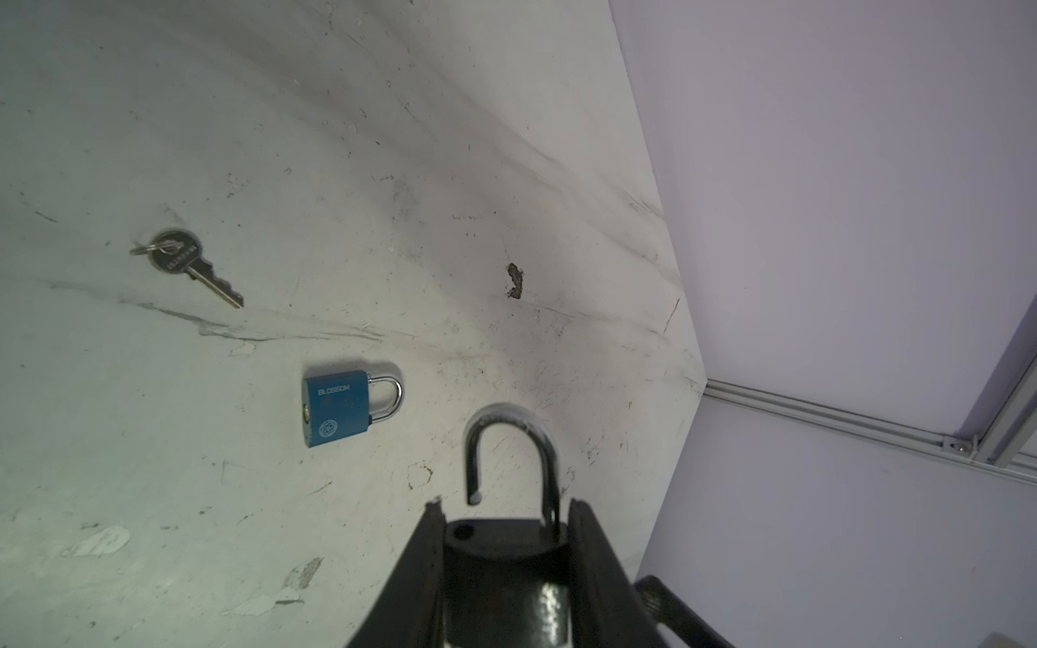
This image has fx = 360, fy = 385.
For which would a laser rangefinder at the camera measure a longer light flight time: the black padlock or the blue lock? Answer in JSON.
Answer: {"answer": "the blue lock"}
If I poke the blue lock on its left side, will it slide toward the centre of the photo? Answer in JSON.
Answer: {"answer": "yes"}
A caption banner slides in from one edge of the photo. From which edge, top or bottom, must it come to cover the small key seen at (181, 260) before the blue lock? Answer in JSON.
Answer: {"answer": "top"}
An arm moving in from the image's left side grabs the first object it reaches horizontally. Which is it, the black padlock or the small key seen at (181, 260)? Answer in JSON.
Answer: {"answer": "the small key"}
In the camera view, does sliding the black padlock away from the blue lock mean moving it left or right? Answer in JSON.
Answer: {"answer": "right"}
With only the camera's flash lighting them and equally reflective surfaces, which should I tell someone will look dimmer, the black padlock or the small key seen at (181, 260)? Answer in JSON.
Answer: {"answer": "the small key"}
